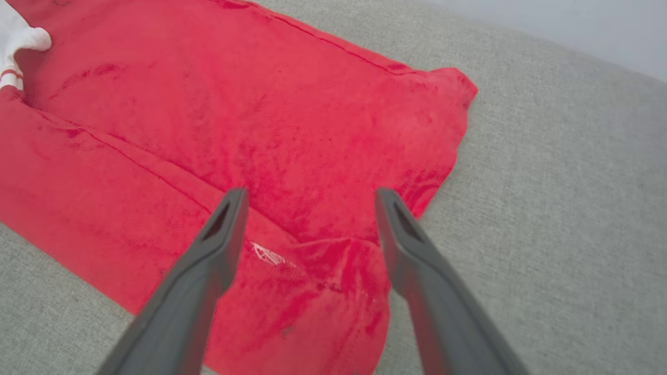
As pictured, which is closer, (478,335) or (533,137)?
(478,335)

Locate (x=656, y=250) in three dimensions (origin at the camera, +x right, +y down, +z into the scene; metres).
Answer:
(0.208, 0.041, 0.216)

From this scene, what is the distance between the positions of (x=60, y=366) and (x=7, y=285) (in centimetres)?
5.9

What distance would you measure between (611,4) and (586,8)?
0.027m

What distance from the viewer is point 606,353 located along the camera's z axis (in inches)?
7.30

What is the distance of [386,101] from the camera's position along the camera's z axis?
9.12 inches

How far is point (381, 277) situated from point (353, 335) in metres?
0.032

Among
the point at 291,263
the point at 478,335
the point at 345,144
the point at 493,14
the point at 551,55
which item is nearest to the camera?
the point at 478,335

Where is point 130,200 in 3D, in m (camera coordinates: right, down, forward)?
(-0.119, 0.007, 0.178)

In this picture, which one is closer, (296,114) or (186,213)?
(186,213)

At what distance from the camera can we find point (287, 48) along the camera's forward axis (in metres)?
0.254

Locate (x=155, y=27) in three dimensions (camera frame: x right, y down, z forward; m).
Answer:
(-0.150, -0.136, 0.255)

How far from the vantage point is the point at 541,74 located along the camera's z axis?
28.3 centimetres

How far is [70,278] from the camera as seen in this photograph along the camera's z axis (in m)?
0.169

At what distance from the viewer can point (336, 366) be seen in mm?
149

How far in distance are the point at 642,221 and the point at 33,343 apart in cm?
37.9

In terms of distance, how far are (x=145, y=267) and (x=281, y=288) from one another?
0.076 meters

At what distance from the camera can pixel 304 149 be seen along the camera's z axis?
0.212 m

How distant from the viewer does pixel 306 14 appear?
0.285 metres

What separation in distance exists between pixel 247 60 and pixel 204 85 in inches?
1.60

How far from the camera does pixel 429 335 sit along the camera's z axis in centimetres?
7.0

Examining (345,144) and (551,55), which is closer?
(345,144)

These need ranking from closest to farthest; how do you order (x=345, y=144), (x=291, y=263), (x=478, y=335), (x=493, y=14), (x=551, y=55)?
(x=478, y=335) → (x=291, y=263) → (x=345, y=144) → (x=551, y=55) → (x=493, y=14)
